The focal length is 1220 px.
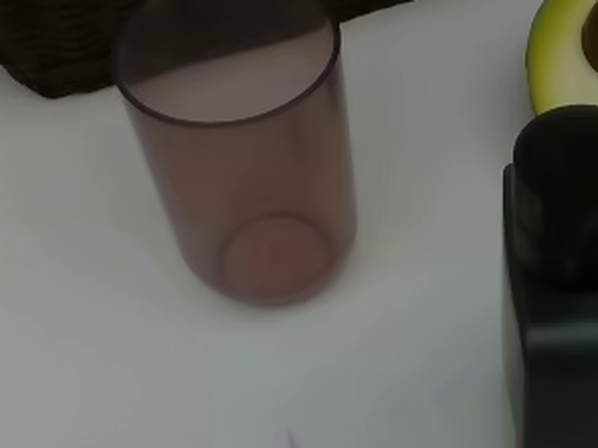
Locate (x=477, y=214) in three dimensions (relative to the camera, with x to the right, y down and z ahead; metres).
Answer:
(0.067, -0.004, 0.457)

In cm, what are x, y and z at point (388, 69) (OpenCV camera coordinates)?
(3.7, -6.4, 51.4)

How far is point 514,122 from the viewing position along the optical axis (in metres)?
0.488

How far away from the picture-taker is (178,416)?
0.409m

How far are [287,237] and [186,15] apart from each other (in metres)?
0.076

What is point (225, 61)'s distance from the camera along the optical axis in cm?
37.0

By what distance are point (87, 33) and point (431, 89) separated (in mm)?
136

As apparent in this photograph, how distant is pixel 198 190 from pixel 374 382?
9.0 centimetres

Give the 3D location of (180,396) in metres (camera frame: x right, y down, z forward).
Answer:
(-0.040, 0.058, 0.414)

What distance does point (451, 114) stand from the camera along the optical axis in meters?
0.494

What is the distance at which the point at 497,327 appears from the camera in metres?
0.420

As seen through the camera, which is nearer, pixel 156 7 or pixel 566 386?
pixel 566 386

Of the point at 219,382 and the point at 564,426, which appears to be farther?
the point at 219,382

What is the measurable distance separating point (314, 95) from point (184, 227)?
74mm

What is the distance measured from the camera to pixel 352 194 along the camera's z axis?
425 millimetres

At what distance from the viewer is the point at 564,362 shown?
0.290 m

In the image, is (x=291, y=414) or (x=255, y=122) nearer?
(x=255, y=122)

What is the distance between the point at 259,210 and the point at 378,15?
0.591 ft

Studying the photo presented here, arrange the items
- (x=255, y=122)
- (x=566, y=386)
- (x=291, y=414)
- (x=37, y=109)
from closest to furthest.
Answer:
(x=566, y=386), (x=255, y=122), (x=291, y=414), (x=37, y=109)

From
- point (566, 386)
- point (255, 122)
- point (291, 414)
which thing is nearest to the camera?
point (566, 386)

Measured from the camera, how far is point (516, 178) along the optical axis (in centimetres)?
28.3

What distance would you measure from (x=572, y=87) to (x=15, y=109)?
0.223 meters

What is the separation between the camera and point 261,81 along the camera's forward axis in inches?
14.42
